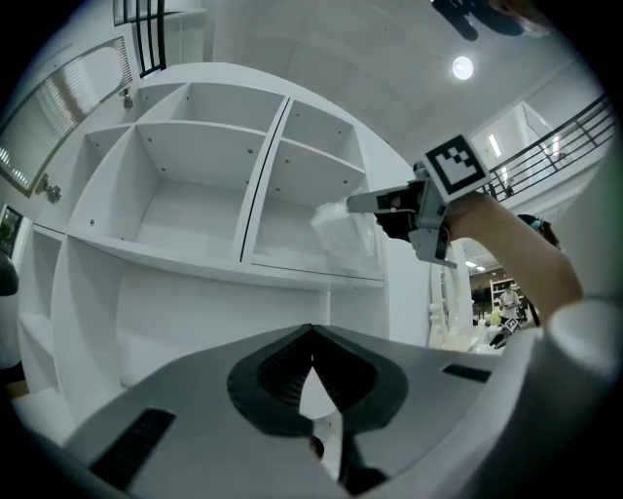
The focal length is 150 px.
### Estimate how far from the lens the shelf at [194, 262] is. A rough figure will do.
Roughly 18 centimeters from the viewpoint.

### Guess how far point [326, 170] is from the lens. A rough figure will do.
Close to 39 centimeters.

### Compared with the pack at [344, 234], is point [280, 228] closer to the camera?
no

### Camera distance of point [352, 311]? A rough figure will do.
That's 39 centimeters.

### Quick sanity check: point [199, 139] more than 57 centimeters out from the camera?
no

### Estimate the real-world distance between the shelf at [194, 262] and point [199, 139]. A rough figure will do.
My estimate is 35 centimeters.

